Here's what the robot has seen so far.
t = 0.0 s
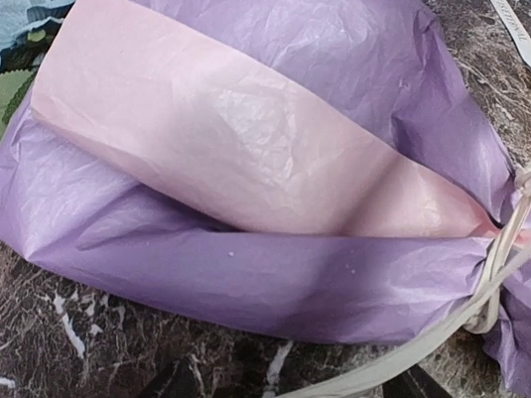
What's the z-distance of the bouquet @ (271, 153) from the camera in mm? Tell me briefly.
Depth: 108 mm.

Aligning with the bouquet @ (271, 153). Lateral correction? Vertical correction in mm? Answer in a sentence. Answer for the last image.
It needs 6 mm left and 55 mm up.

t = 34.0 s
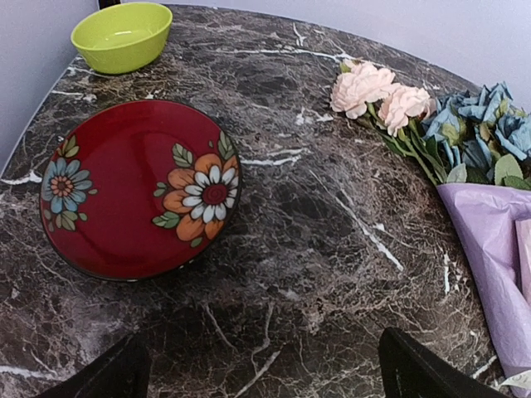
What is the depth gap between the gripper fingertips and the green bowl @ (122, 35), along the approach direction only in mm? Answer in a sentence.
I'd say 273 mm.

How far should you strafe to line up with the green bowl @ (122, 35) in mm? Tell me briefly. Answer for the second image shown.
169 mm left, approximately.

